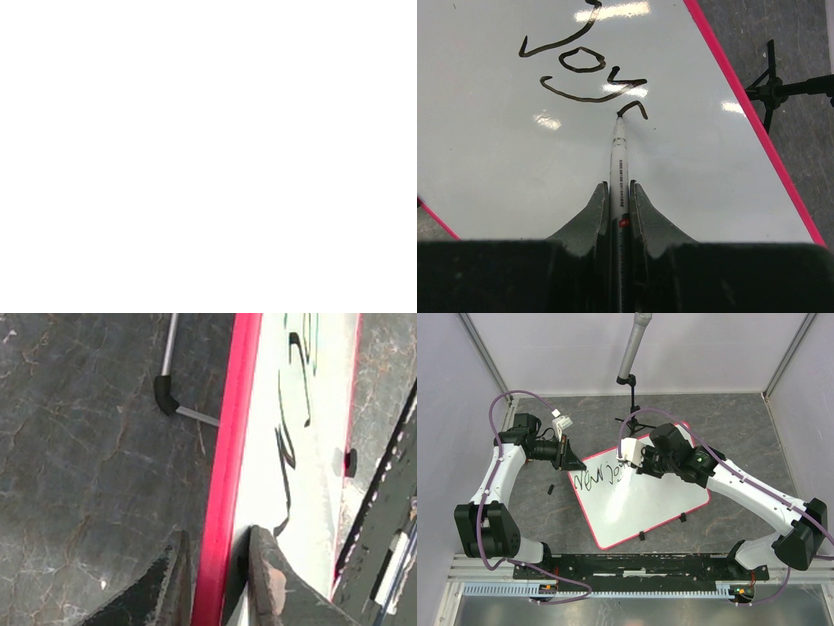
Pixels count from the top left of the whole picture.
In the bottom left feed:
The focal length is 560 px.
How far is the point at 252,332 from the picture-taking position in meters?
0.13

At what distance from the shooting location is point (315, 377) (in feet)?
0.76

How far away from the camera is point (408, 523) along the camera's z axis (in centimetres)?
49.0

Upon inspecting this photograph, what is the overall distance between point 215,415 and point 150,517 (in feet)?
0.28

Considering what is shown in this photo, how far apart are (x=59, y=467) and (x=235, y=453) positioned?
0.703 ft

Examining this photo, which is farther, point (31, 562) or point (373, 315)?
point (373, 315)

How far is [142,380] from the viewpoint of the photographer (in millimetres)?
354

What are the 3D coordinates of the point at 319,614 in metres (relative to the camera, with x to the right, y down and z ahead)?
(0.018, 0.023, 0.087)

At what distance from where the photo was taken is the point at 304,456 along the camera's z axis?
0.22m

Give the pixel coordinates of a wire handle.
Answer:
(174,318)

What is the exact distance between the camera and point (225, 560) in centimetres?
12.0

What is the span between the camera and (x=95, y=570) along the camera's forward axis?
0.33 meters

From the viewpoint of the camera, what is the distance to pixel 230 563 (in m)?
0.12

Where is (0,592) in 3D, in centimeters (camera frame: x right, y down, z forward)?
(-11.0, 6.5, 29.6)

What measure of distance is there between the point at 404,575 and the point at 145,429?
274 mm

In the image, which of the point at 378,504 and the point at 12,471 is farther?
the point at 378,504

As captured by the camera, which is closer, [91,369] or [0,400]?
[0,400]
